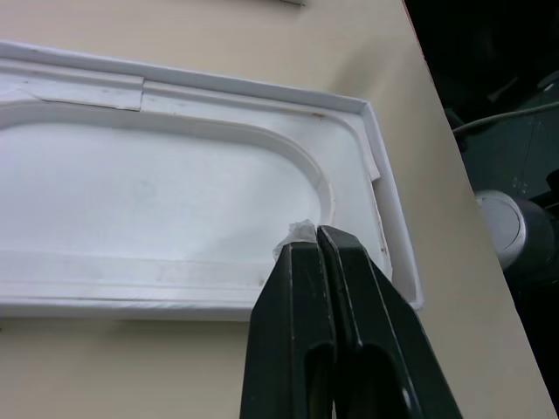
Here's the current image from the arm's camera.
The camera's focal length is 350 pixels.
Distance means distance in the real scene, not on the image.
<question>What distance separates the point at [386, 232] from the point at [31, 78]? Roughly is fine.</question>
<answer>0.15 m</answer>
<question>Does the point at [112, 158] lie beyond 0.28 m of the camera? Write 1 for yes and 0 for no.</question>
<answer>0</answer>
<question>Nearer to camera: the point at [31, 78], or the point at [287, 246]?</question>
<answer>The point at [287, 246]</answer>
<question>Taking depth into account, what's the distance between the point at [70, 144] and the point at [379, 166]? Roughly is fine.</question>
<answer>0.13 m</answer>
<question>Need depth of the point at [70, 144] from the camera. Roughly is fine.</question>
<answer>0.13 m</answer>
<question>Find the difference in distance from the camera, the point at [386, 232] versus the point at [385, 315]. Roughly is fine.</question>
<answer>0.09 m</answer>
<question>Guess how far the point at [379, 166] is from the lens. Roughly is fine.</question>
<answer>0.16 m</answer>
